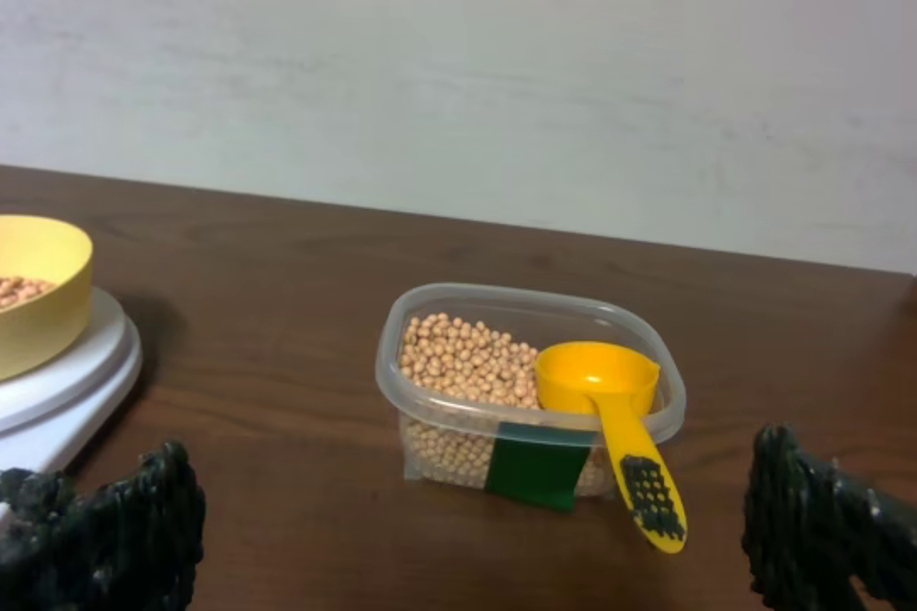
The lateral shift required before the jaws line up with the yellow scoop is 7.5 centimetres right.
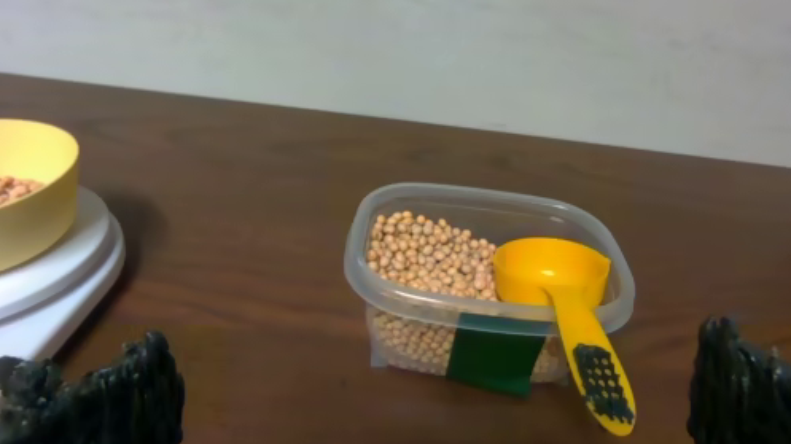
The lateral shift required before the jaws line up with the white scale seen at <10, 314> is 21.5 centimetres left.
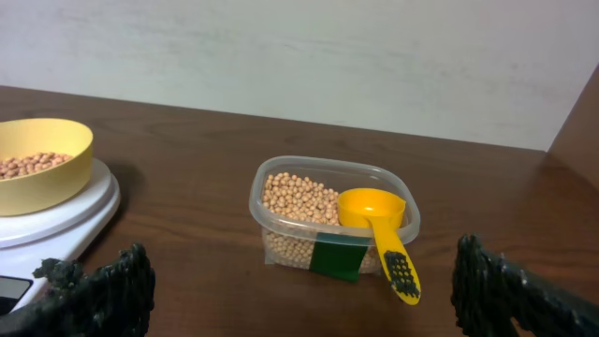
The lateral shift required before the jaws line up with the yellow scoop is 7.4 centimetres right.
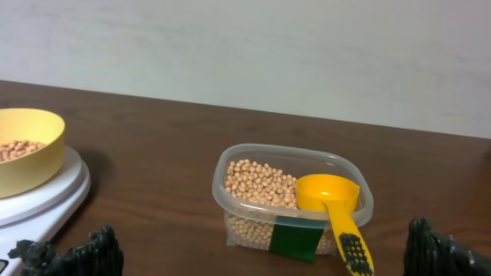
The lateral shift required before the jaws line up with the scoop seen at <327, 191> is 7.4 centimetres right.
